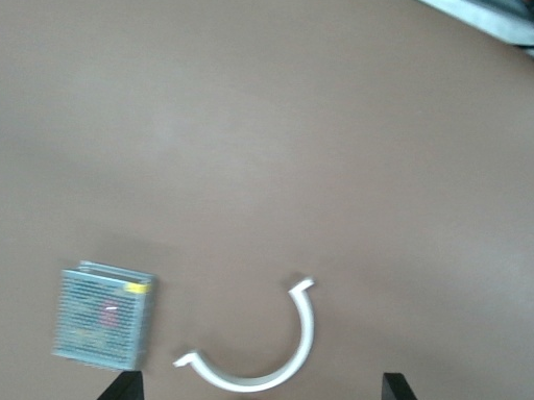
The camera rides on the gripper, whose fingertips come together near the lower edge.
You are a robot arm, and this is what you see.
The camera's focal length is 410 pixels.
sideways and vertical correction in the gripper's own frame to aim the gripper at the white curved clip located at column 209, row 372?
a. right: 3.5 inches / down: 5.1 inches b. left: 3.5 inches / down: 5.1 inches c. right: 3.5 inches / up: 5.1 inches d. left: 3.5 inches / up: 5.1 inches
b. left: 3.5 inches / down: 5.1 inches
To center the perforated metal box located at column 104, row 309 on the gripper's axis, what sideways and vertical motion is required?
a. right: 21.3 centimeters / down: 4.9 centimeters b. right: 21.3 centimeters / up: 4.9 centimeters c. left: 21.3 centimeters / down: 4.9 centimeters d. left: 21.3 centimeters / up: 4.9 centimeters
c. left: 21.3 centimeters / down: 4.9 centimeters
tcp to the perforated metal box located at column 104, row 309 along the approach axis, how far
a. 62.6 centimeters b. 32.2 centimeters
b. 32.2 centimeters
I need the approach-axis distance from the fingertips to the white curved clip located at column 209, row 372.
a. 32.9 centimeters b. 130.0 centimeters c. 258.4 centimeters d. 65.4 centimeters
a. 32.9 centimeters
